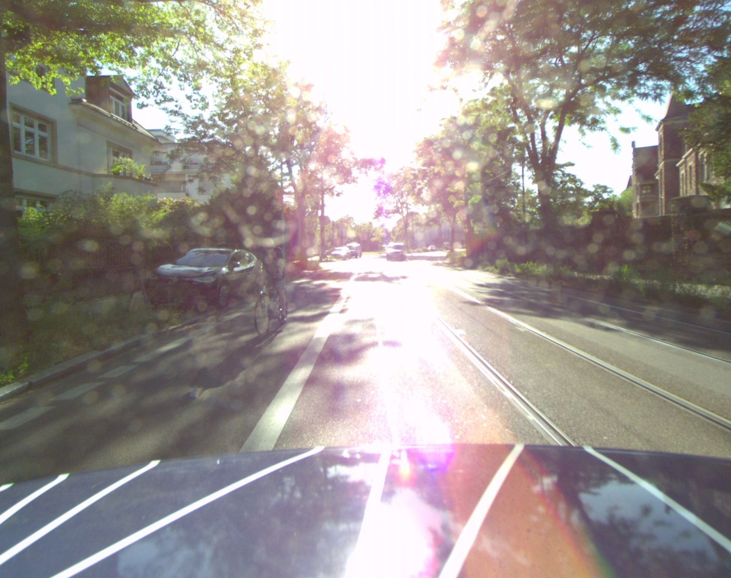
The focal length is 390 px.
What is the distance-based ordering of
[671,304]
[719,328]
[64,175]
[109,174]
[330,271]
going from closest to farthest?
1. [719,328]
2. [671,304]
3. [64,175]
4. [109,174]
5. [330,271]

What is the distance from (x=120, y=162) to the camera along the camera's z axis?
69.5ft

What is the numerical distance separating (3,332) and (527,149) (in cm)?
1568

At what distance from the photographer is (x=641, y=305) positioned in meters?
9.41

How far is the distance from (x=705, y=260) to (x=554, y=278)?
4553 millimetres

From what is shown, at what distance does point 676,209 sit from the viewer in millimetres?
12137

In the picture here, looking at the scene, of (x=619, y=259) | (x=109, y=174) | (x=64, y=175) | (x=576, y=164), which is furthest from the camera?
(x=576, y=164)

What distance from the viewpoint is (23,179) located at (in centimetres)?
1537

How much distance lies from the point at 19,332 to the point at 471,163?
82.0 ft

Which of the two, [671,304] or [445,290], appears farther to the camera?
[445,290]

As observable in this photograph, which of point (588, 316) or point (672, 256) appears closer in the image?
point (588, 316)

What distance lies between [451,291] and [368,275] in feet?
27.0

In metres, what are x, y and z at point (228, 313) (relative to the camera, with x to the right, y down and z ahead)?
(-3.64, 0.62, 10.86)

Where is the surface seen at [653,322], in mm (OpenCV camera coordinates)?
(6893, 789, 8989)

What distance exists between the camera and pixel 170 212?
22740 millimetres

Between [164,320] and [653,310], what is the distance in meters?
11.0

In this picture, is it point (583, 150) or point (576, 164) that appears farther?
point (576, 164)

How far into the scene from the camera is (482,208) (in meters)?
40.6

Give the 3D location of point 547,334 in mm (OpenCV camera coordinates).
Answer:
(3349, 813, 7040)

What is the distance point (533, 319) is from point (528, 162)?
8309 mm

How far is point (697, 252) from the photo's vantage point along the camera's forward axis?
1166 centimetres

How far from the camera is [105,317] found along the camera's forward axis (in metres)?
8.34

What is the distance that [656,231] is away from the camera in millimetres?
13387
